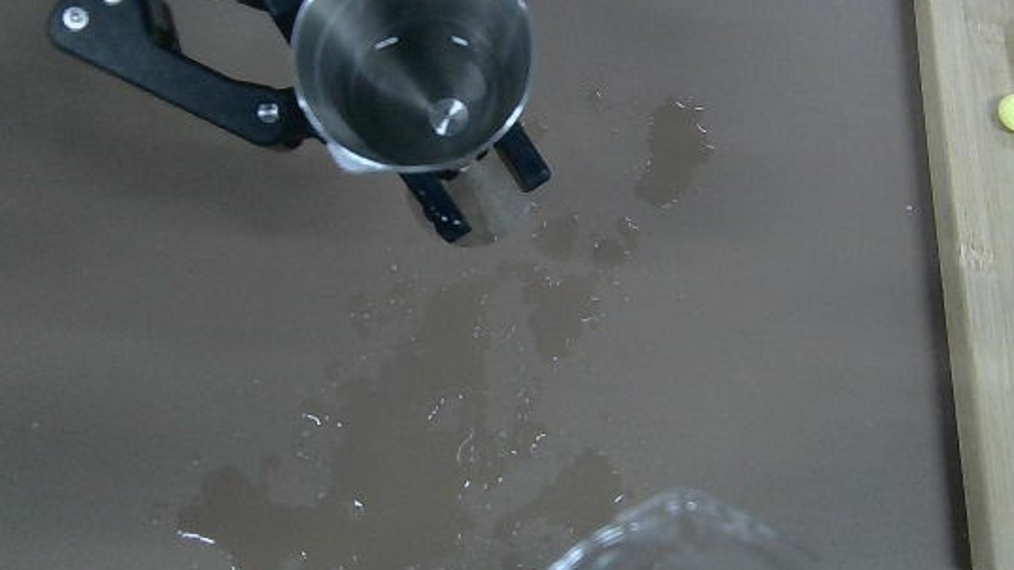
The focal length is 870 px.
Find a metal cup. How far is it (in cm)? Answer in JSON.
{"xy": [410, 38], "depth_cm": 20.3}
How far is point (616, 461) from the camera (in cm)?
37.4
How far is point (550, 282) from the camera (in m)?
0.40
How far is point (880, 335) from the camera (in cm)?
41.3
